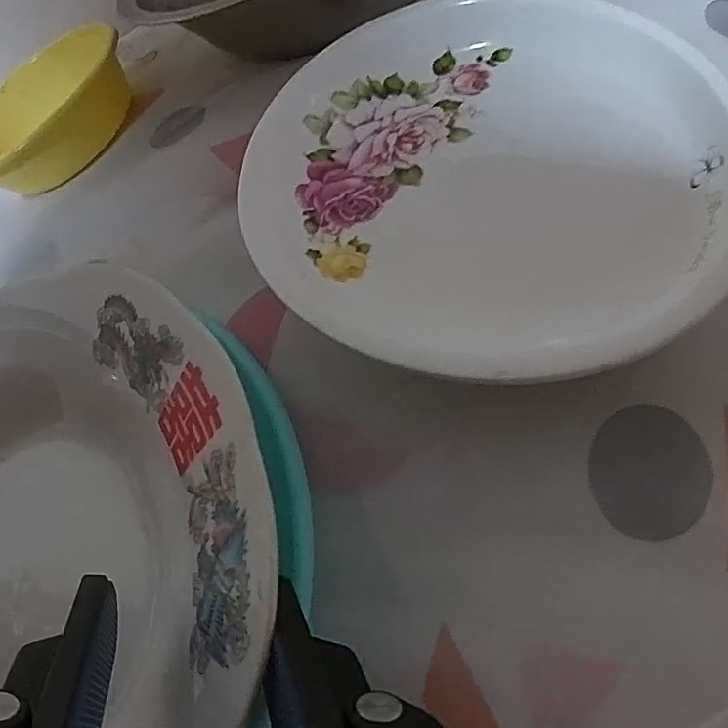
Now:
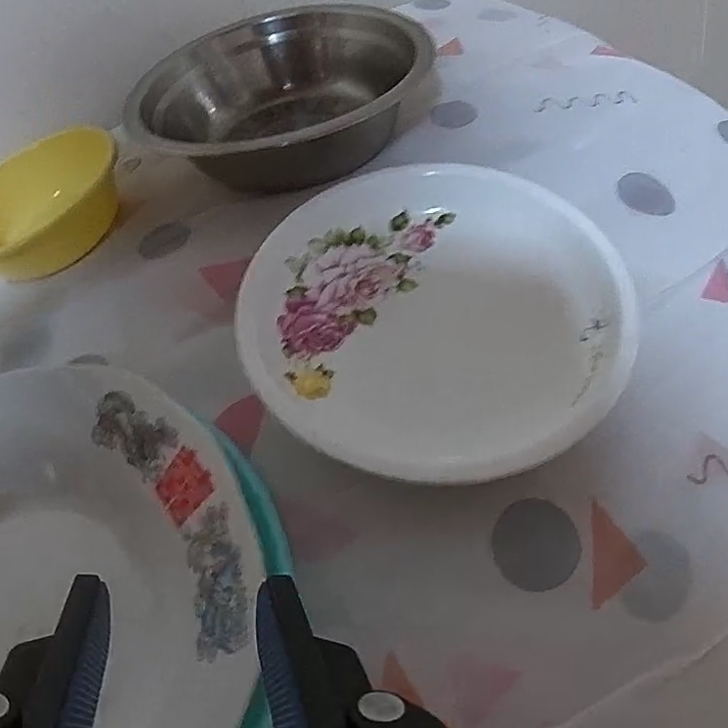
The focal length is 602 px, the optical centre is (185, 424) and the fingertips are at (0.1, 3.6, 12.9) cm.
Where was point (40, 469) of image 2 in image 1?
[41, 395]
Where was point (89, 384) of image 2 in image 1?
[89, 289]
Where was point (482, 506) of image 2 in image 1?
[575, 415]
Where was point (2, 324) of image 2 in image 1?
[15, 242]
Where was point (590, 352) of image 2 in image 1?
[705, 201]
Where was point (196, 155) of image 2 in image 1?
[193, 19]
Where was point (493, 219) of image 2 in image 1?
[561, 49]
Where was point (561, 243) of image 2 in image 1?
[651, 70]
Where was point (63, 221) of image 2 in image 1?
[61, 118]
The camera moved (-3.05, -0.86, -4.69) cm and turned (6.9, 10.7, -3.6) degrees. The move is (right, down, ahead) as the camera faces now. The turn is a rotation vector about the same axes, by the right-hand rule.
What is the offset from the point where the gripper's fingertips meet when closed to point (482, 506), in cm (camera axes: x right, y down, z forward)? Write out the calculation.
Match in image 1: (575, 415)
Lens distortion: too large to triangulate
Depth ≈ 17.2 cm
Right of the camera ≈ 9.4 cm
Down from the camera ≈ 2.6 cm
Offset = (right, down, depth) - fingertips = (9.4, 2.6, 17.2) - (0.1, 3.6, 12.9) = (9.3, -1.0, 4.3) cm
Would closing now pinch that exact spot? no
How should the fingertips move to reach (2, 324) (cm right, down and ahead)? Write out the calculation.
Match in image 1: (15, 242)
Lens distortion: large, but it has little effect on this depth
Without the rotation = (15, 242) rotated by (-6.9, -10.7, 3.6) degrees = (-97, 295)
Parallax in x = -97 - 2 = -99 px
Pixels from centre = -97 - 185 = -282 px
Depth = (focal length * move right - pixels from centre * move ahead) / parallax = (602 * (-3.05) - (-282) * (-4.69)) / (-99) = (-1836.1 - 1322.58) / (-99) = -3158.68 / (-99) = 31.9 cm
Right of the camera ≈ -10.1 cm
Down from the camera ≈ -5.5 cm
Offset = (right, down, depth) - fingertips = (-10.1, -5.5, 31.9) - (0.1, 3.6, 12.9) = (-10.2, -9.1, 19.0) cm
Would closing now pinch that exact spot? no
